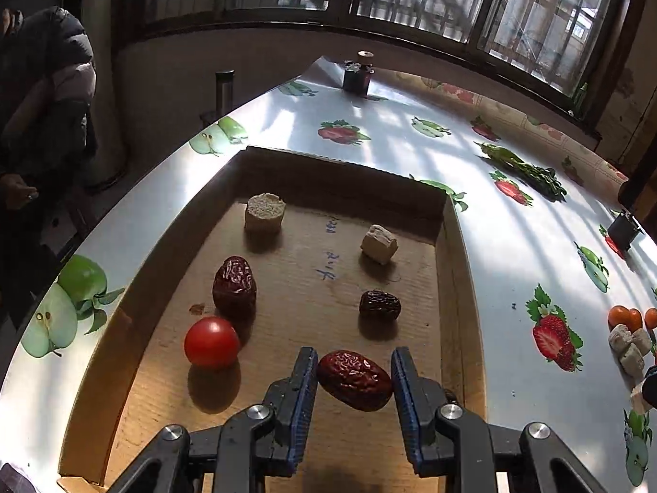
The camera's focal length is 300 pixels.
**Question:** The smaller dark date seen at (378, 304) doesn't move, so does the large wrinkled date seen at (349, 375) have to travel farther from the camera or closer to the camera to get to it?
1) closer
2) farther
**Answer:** 2

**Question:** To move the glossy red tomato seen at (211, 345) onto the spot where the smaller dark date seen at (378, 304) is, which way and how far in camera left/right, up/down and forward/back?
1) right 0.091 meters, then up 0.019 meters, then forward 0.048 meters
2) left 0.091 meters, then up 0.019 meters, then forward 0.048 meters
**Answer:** 1

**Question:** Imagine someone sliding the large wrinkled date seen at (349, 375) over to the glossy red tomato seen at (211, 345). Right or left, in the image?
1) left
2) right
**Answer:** 1

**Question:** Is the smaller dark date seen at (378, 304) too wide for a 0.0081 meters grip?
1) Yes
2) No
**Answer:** 1

